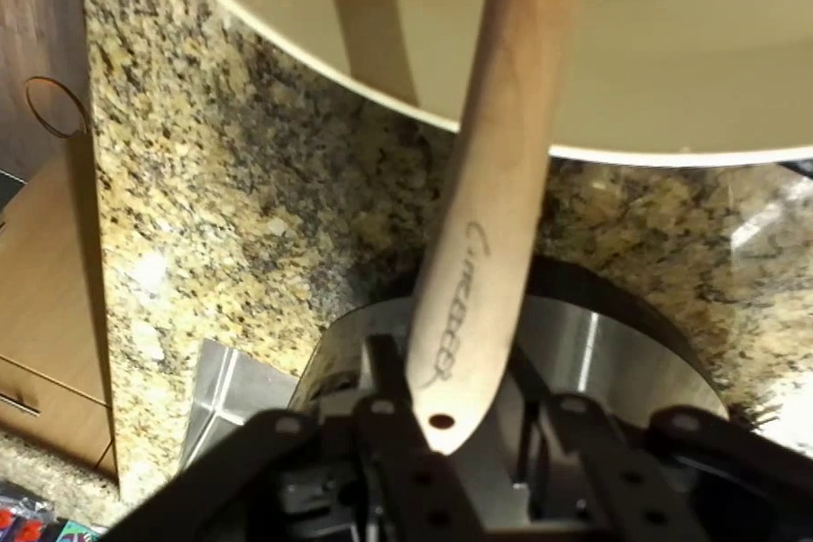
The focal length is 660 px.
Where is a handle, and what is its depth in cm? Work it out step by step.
Location: (471, 280)
Edges: (443, 208), (535, 229)
Apparent size = sqrt((535 - 443)^2 + (229 - 208)^2) = 94 px
Actual size: about 2.1 cm
Depth = focal length * actual size / apparent size = 660 * 2.1 / 94 = 14.7 cm
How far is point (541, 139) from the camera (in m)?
0.14
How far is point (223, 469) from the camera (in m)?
0.11
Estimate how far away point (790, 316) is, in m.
0.34
